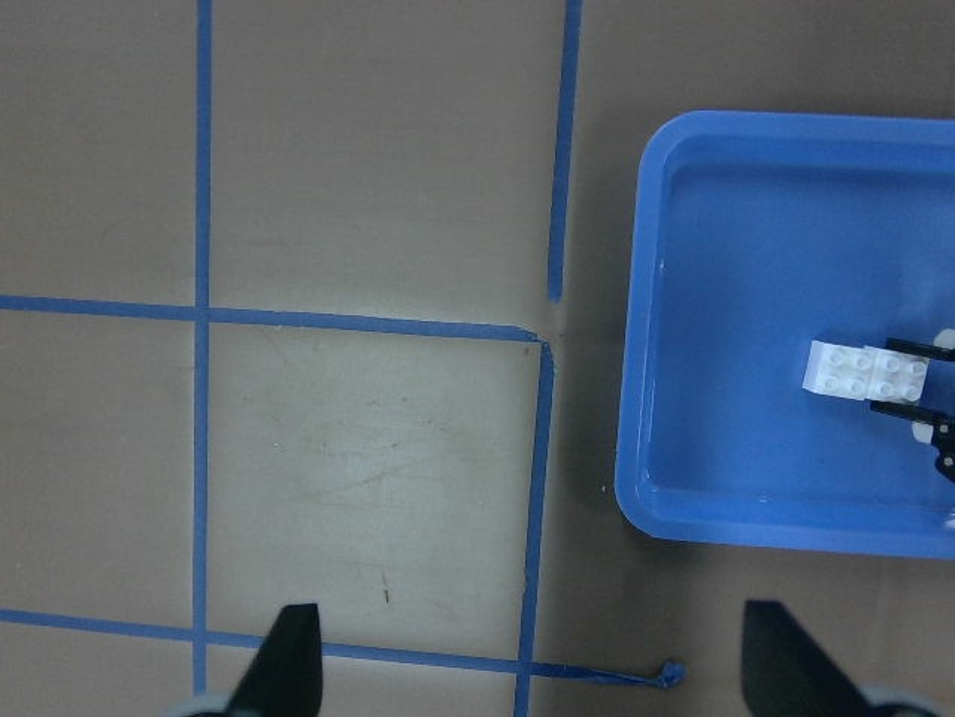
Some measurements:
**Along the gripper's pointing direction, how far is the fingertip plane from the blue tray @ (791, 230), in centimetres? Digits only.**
29.9

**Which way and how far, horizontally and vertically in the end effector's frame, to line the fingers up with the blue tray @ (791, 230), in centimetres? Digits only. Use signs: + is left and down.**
-18.4, -10.8

